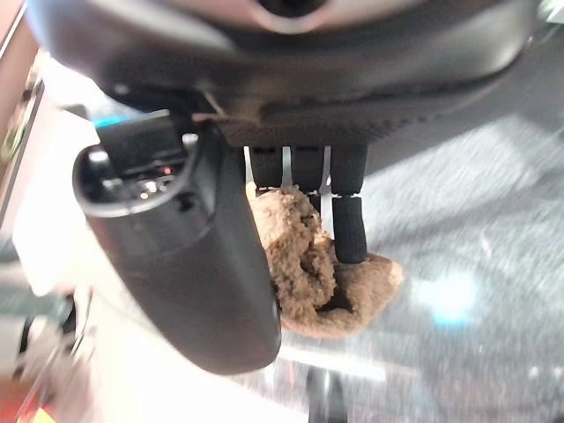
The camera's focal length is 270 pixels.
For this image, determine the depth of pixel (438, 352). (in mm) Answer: 392 millimetres, roughly.
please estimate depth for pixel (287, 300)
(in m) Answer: Pixel (287, 300) sits about 0.097 metres away.
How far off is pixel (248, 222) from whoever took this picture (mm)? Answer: I'd say 66 millimetres.
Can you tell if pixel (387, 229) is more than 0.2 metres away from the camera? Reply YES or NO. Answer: YES
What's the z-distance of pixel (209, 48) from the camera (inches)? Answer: Looks like 1.6 inches.
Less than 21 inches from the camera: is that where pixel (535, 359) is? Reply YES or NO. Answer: YES
